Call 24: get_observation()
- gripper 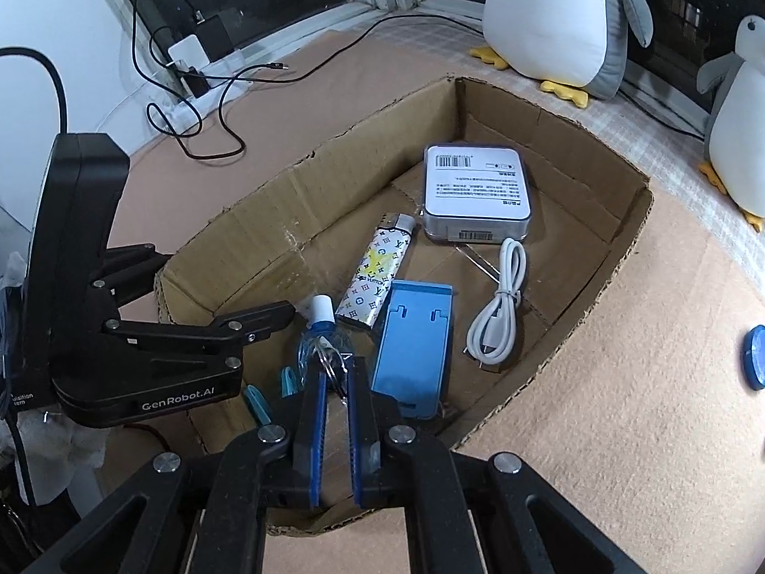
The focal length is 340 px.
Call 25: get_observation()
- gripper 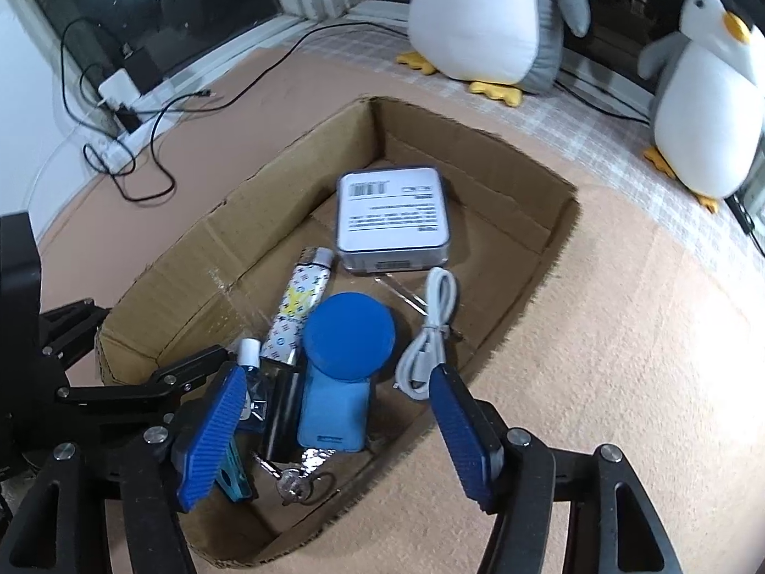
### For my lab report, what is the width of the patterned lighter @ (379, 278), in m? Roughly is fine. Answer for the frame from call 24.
About 0.02 meters.

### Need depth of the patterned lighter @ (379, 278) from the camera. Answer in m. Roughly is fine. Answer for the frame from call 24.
Close to 0.20 meters.

